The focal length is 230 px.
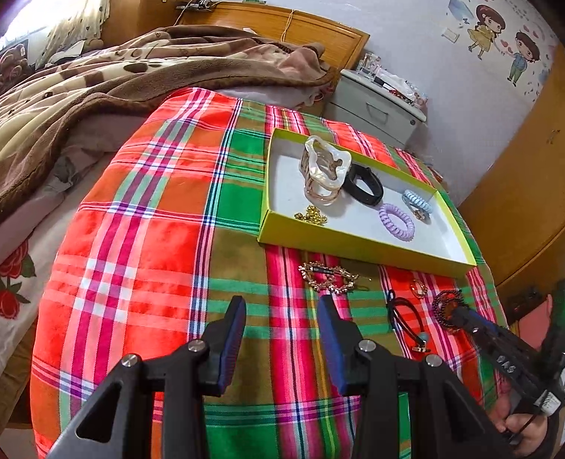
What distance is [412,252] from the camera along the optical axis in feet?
0.609

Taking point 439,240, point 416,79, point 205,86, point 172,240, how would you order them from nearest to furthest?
1. point 172,240
2. point 439,240
3. point 205,86
4. point 416,79

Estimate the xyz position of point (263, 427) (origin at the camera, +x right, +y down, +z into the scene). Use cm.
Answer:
(-1.1, 11.3, 9.5)

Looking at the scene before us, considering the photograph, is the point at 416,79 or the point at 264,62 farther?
the point at 416,79

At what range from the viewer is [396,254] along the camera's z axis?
189mm

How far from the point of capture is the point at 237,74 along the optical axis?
1.597ft

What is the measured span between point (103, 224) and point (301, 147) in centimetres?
23.0

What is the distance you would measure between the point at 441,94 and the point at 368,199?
1.310 m

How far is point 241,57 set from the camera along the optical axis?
801 mm

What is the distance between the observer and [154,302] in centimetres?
12.4

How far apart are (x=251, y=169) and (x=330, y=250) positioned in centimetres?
12.3

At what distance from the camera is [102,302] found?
0.109m

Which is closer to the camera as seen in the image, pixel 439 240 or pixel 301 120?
pixel 439 240

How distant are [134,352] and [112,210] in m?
0.115

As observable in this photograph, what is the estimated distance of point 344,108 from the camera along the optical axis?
2.846 feet

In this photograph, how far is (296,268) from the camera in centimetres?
17.7

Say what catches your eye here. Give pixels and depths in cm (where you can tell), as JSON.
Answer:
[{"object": "black band", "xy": [362, 183]}, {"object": "brown blanket", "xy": [97, 97]}, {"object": "bracelet", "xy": [443, 305]}, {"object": "box", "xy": [359, 249], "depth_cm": 18.4}, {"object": "grey nightstand", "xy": [377, 108], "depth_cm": 80.5}, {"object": "purple coil tie", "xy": [396, 221]}]

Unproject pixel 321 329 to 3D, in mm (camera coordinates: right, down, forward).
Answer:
(20, 50, 108)
